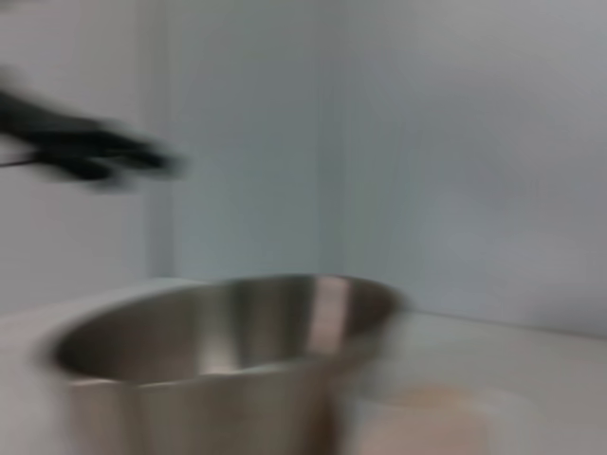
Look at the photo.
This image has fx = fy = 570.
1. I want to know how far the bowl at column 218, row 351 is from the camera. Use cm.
Maybe 45.4 cm.
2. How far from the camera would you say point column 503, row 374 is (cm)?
About 46.5 cm.
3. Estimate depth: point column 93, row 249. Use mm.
Roughly 882 mm.
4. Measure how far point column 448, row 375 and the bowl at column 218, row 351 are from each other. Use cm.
Roughly 18.8 cm.
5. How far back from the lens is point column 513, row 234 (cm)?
55.7 cm, roughly.
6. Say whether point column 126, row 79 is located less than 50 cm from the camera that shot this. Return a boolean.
False
